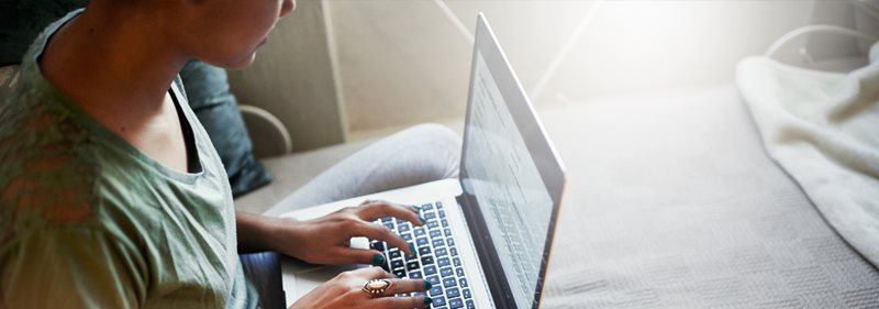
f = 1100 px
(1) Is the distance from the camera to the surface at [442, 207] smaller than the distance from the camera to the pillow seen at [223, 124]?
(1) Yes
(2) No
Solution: (1)
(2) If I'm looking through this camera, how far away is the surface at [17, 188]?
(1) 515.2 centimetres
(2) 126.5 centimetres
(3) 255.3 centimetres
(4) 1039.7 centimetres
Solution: (2)
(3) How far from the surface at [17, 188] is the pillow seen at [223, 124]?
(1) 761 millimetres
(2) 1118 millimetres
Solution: (1)
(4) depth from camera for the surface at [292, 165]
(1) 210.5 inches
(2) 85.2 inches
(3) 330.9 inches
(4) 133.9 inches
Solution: (2)
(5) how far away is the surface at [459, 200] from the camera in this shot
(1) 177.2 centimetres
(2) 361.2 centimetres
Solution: (1)
